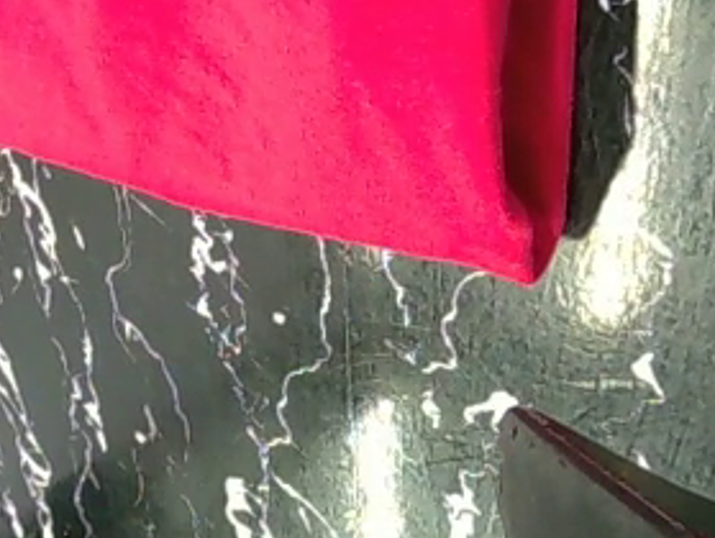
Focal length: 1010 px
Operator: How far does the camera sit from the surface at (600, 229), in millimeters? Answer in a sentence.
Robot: Seen from the camera, the surface at (600, 229) lies at a depth of 251 mm.
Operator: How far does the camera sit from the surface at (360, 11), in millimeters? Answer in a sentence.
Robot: Seen from the camera, the surface at (360, 11) lies at a depth of 217 mm.
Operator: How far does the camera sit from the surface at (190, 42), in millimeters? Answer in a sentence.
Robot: Seen from the camera, the surface at (190, 42) lies at a depth of 257 mm.
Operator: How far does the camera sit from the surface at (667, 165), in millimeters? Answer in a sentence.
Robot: Seen from the camera, the surface at (667, 165) lies at a depth of 234 mm.
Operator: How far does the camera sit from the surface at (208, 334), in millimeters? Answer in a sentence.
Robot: Seen from the camera, the surface at (208, 334) lies at a depth of 364 mm.
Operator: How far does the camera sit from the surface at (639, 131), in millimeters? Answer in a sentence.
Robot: Seen from the camera, the surface at (639, 131) lies at a depth of 234 mm.
